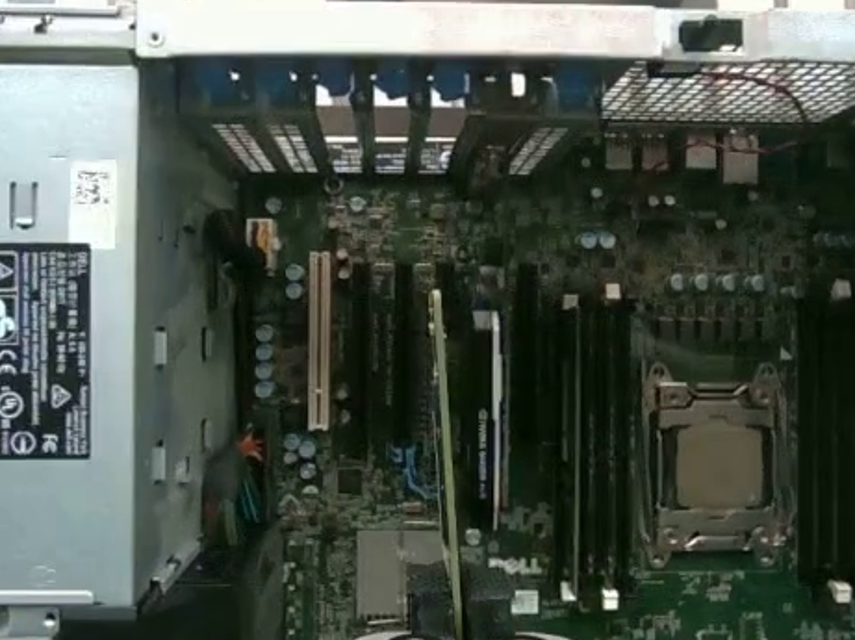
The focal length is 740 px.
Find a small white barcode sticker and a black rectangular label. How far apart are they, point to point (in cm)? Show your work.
Small white barcode sticker: at (93, 184), depth ≈ 22.0 cm
Black rectangular label: at (6, 349), depth ≈ 21.8 cm
Difference in the image plane ≈ 5.6 cm
Depth difference = 22.0 − 21.8 = 0.2 cm
Total distance = √(difference in the image plane² + depth difference²) = √(5.6² + 0.2²) = 5.6 cm
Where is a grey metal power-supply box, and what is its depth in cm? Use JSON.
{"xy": [173, 141], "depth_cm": 25.7}
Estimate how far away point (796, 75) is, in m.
0.249
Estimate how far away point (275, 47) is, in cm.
21.7
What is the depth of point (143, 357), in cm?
22.9
